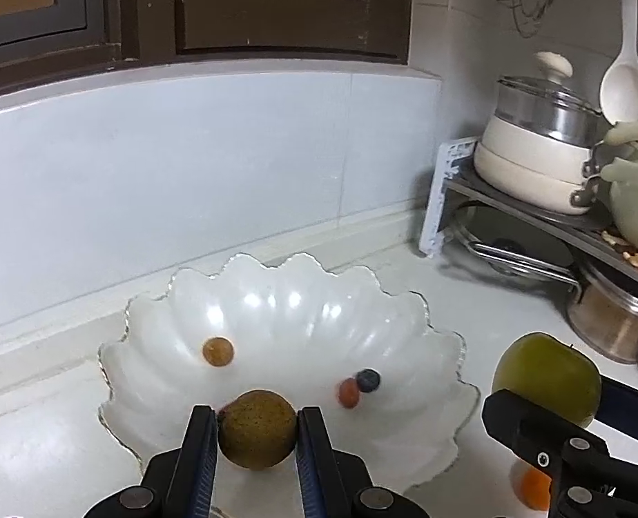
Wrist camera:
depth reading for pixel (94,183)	0.31 m
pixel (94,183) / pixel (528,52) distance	0.57 m
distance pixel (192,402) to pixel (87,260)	0.16 m
